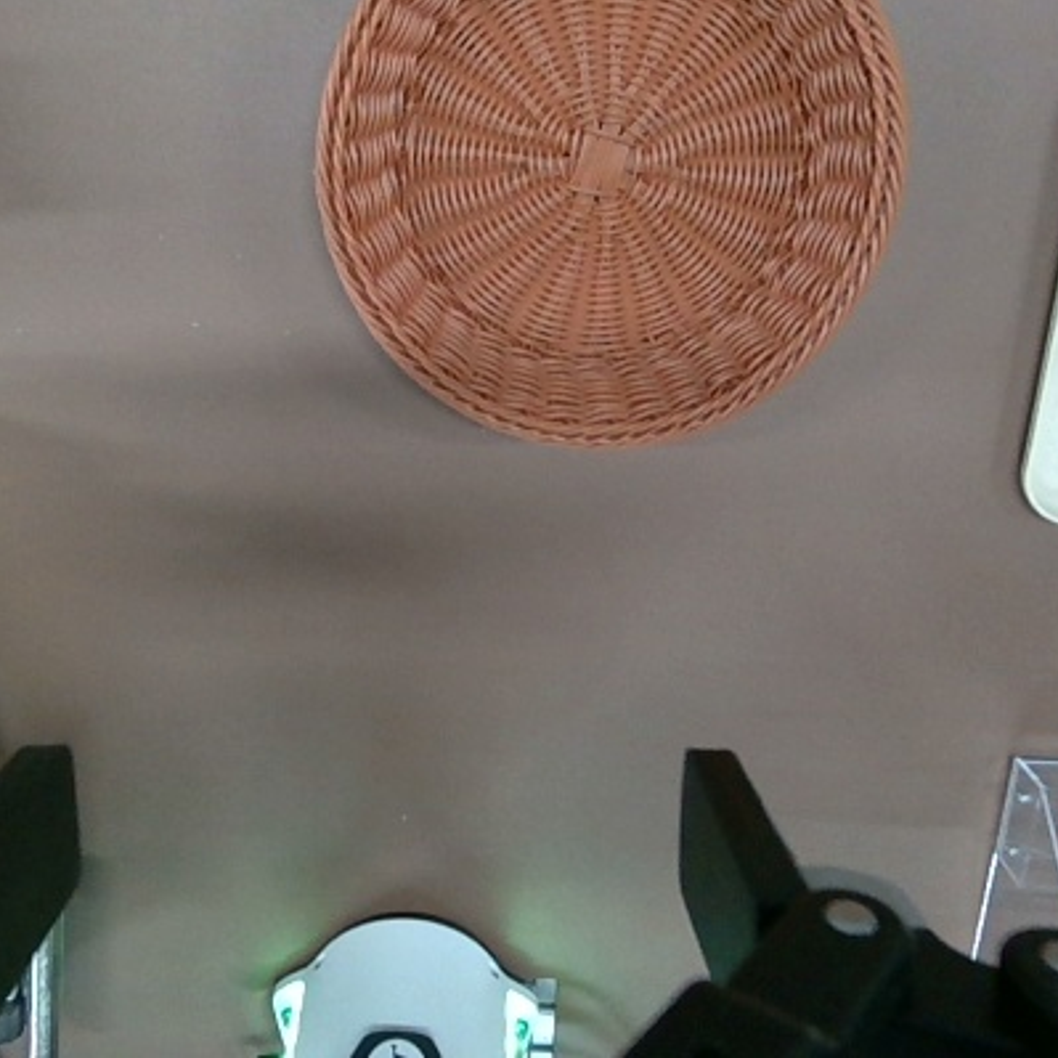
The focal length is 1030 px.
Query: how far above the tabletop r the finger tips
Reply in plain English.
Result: The tool tip's height over the tabletop is 0.447 m.
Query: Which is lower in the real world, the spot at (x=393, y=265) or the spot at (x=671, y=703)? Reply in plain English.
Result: Of the spot at (x=393, y=265) and the spot at (x=671, y=703), the spot at (x=671, y=703) is lower.
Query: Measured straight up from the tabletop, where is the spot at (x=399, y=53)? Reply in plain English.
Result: Relative to the tabletop, the height of the spot at (x=399, y=53) is 0.029 m.
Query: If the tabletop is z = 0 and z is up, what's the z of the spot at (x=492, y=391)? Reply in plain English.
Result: The spot at (x=492, y=391) is 0.042 m above the tabletop.
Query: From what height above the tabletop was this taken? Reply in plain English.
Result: The camera is 0.587 m above the tabletop.
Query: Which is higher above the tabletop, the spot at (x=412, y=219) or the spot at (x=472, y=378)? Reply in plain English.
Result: The one that's higher is the spot at (x=472, y=378).
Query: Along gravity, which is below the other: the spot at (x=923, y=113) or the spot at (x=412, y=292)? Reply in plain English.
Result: Of the spot at (x=923, y=113) and the spot at (x=412, y=292), the spot at (x=923, y=113) is lower.
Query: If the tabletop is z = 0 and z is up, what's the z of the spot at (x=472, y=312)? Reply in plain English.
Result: Relative to the tabletop, the height of the spot at (x=472, y=312) is 0.016 m.
